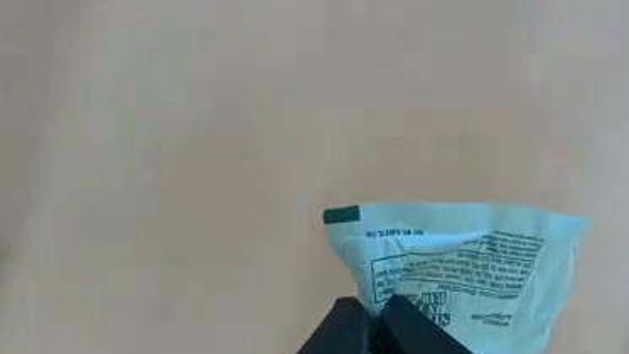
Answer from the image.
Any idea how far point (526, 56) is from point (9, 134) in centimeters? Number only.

18.4

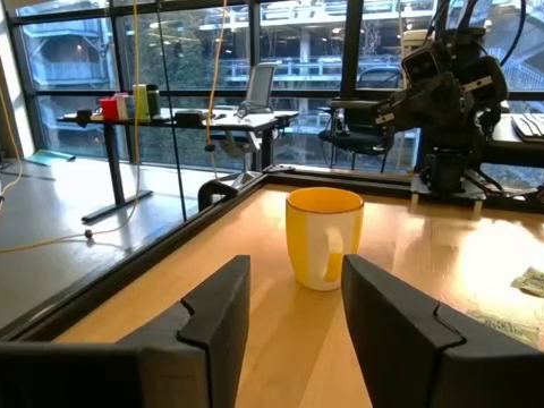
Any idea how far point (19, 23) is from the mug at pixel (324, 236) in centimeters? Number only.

481.3

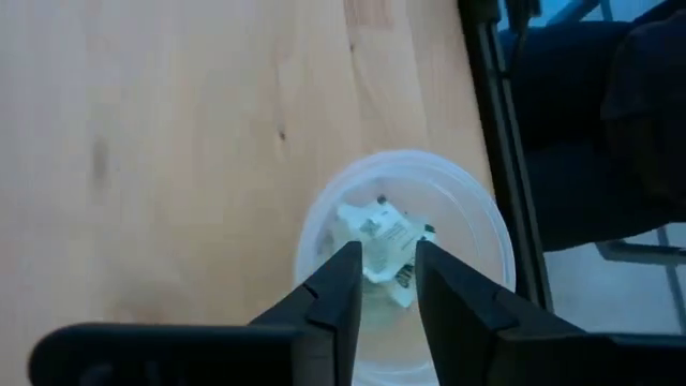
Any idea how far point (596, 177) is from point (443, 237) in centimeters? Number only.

50.4

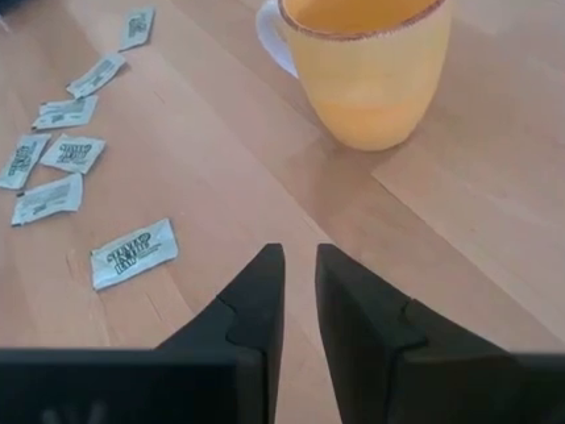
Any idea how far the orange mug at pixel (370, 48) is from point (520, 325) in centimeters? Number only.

15.1

